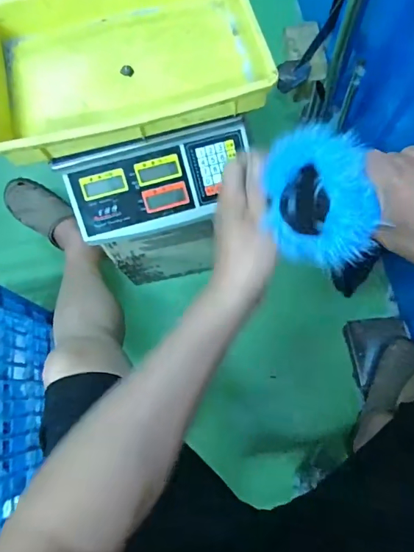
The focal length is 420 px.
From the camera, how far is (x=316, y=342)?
1003 mm

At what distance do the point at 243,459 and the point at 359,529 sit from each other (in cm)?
46.5

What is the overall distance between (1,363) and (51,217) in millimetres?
378

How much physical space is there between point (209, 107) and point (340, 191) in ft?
0.846

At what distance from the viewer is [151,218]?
0.601 metres

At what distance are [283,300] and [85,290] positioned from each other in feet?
1.488

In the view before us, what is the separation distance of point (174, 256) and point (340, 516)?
57.8 cm

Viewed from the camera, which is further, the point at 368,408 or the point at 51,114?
the point at 368,408

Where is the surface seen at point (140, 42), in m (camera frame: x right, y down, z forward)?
(-0.098, -0.340, 0.591)

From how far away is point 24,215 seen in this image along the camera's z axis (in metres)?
0.984

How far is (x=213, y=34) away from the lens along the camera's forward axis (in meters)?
0.582

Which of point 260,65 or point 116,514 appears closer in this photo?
point 116,514

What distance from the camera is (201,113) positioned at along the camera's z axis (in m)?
0.528

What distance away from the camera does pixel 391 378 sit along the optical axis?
0.835 metres

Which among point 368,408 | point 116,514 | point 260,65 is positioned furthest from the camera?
point 368,408

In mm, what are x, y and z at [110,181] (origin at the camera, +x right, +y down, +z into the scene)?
(-134, -133, 586)

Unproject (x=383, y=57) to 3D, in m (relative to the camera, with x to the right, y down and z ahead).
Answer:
(0.407, -0.504, 0.923)

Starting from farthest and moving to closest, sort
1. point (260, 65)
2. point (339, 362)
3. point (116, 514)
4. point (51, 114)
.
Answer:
point (339, 362), point (51, 114), point (260, 65), point (116, 514)

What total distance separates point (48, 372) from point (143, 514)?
1.012 ft

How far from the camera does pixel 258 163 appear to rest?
0.367 metres

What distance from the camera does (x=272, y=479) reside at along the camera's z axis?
93.8 centimetres

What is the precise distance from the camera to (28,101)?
576 mm

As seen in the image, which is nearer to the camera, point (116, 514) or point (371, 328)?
point (116, 514)
